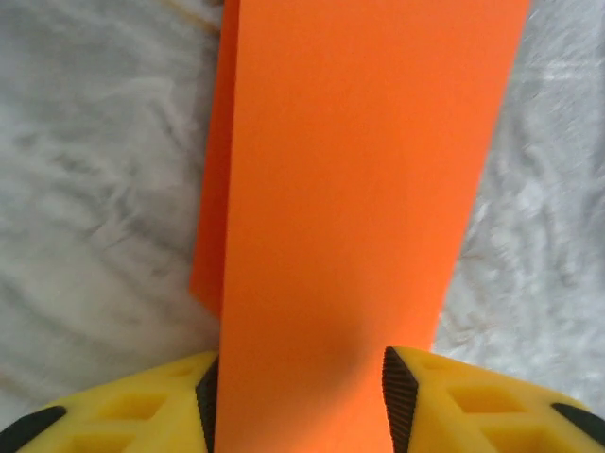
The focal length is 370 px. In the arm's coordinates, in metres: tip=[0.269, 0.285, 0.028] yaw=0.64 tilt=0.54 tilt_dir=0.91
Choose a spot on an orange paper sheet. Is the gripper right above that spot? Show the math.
Orange paper sheet: pixel (366, 101)
Going straight down, the gripper lands at: (304, 362)
Offset right in the picture ≈ 0.021 m
Offset up in the picture ≈ 0.064 m
Picture right, in the arm's axes = (cos(yaw), sin(yaw)) = (cos(0.64), sin(0.64)) = (0.802, 0.597)
Picture up, in the arm's axes = (-sin(yaw), cos(yaw)) = (-0.597, 0.802)
Move = offset right · picture right + offset up · picture up = 0.021 · (0.802, 0.597) + 0.064 · (-0.597, 0.802) = (-0.021, 0.064) m
Goal = tip + move = (0.269, 0.285) + (-0.021, 0.064) = (0.248, 0.349) m
Distance to move = √((-0.021)² + 0.064²) = 0.067 m
Lined up (within 0.02 m)? 0.067 ≥ 0.02, so no
